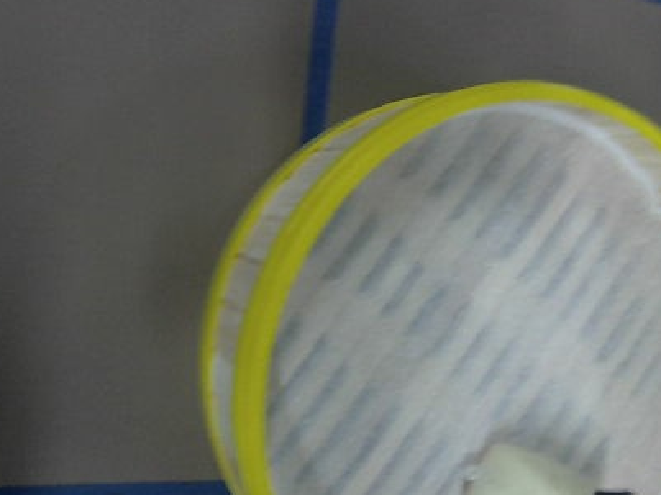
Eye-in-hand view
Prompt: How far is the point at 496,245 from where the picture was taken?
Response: 317 mm

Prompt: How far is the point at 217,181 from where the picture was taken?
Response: 295 mm

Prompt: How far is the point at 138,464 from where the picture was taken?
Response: 295 mm

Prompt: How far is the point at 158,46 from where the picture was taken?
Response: 282 mm

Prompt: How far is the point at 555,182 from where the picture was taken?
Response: 320 mm

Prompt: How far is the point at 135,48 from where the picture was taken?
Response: 279 mm

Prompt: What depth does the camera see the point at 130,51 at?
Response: 278 mm

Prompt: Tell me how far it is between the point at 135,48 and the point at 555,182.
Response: 177 mm

